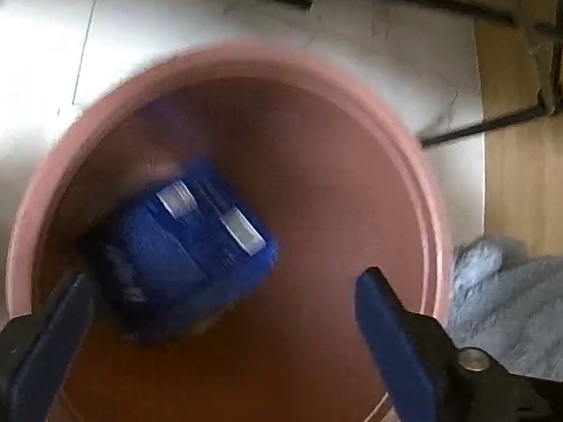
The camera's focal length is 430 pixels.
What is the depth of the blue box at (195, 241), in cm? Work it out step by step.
True size ≈ 12.5 cm
Opposite edges: (109, 303), (246, 205)
Size in the image = √((246 − 109)² + (303 − 205)²) = 168 px
Depth = focal length × true size / size in the image = 430 × 12.5 / 168 = 32.0 cm
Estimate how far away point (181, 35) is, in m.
0.577
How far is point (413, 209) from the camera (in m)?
0.262
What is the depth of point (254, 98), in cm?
26.7
